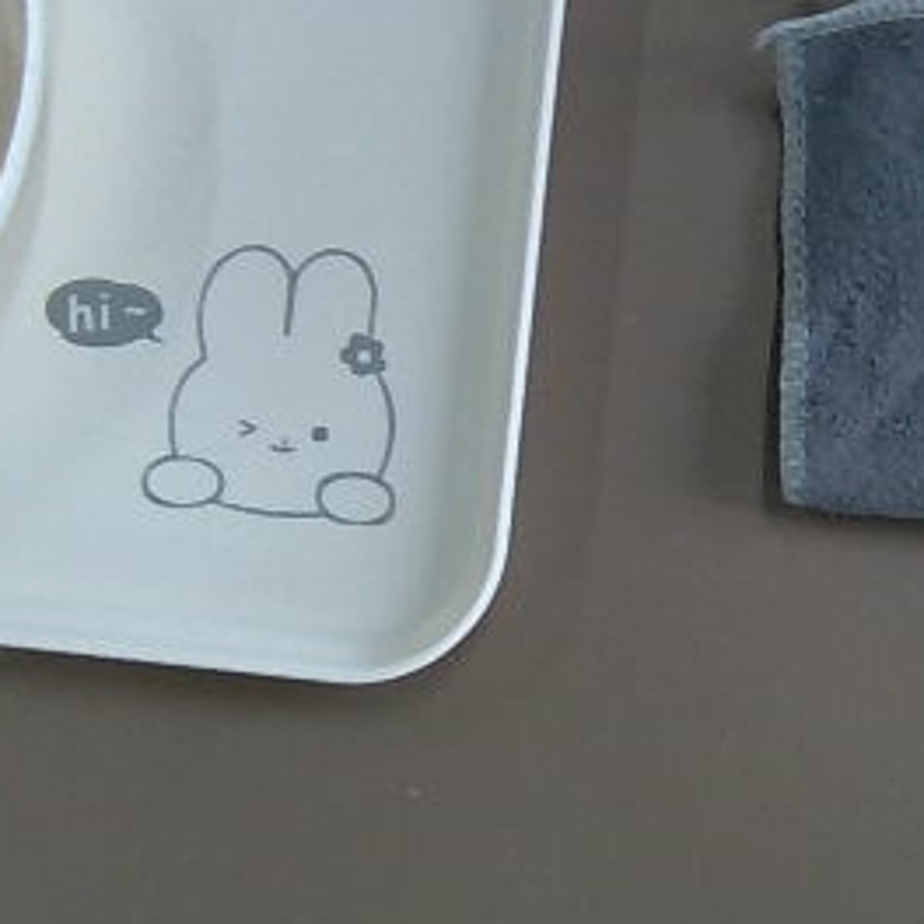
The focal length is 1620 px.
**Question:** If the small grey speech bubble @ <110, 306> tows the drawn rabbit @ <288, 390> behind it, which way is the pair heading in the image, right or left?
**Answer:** Left

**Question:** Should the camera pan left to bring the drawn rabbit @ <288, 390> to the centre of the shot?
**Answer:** Yes

